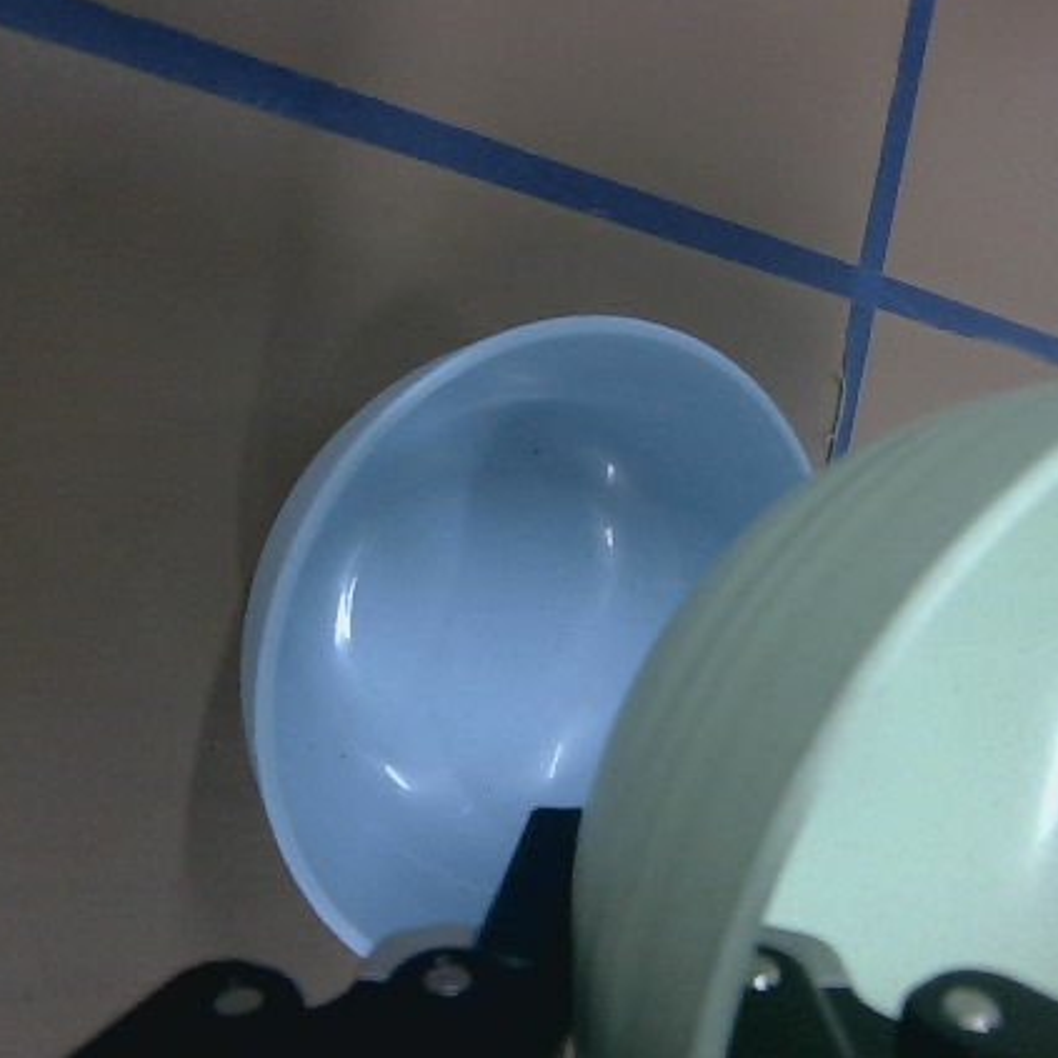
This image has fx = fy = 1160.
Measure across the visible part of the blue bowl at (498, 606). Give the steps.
Real size: about 12.1 cm
Opposite edges: (288, 866), (655, 326)
Size in pixels = sqrt((655 - 288)^2 + (866 - 326)^2) = 653 px
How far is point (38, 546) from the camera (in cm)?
22.4
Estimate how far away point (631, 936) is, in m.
0.110
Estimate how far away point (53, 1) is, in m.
0.214
